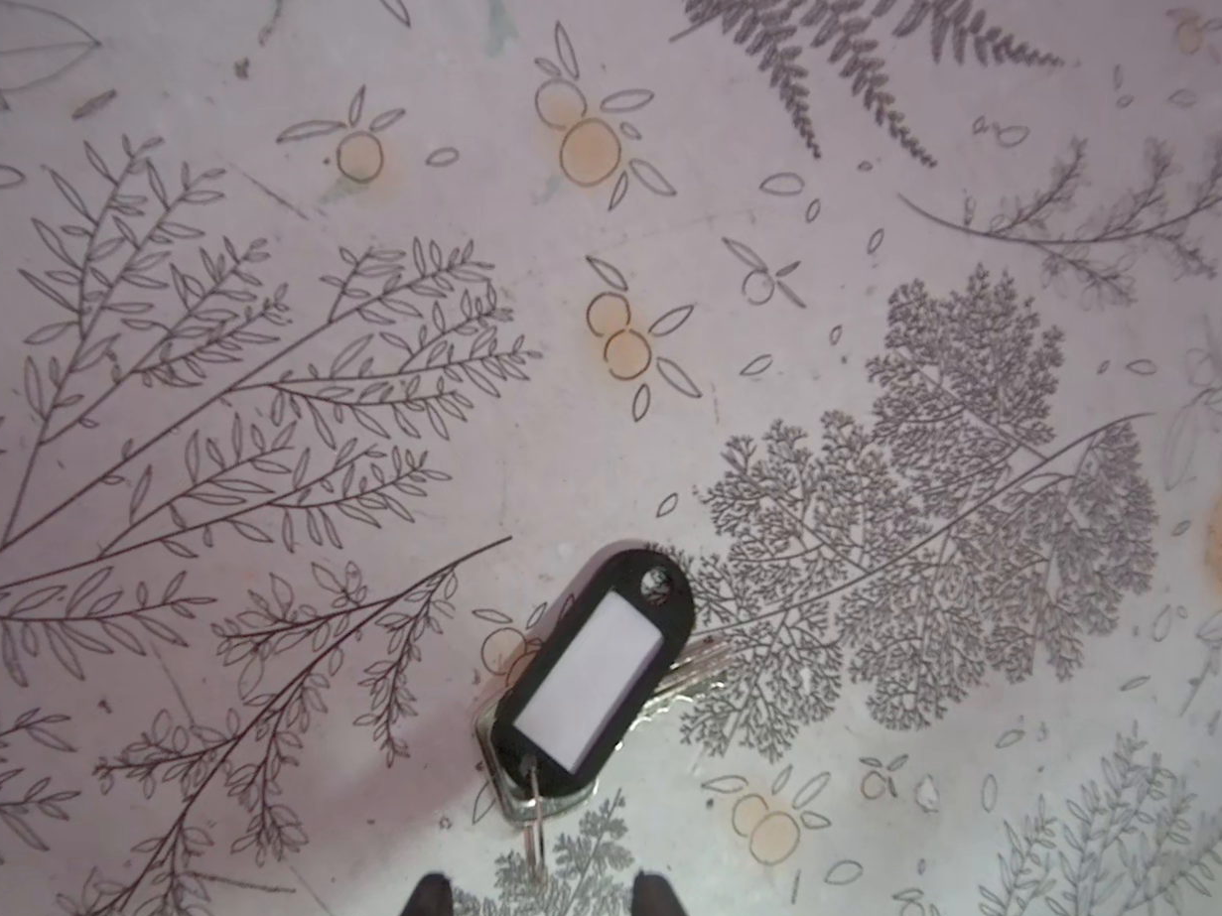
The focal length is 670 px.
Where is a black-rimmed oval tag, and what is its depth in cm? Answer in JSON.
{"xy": [571, 705], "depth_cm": 12.3}
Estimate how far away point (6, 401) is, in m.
0.11
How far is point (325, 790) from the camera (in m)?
0.12
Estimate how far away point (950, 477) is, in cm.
14.6
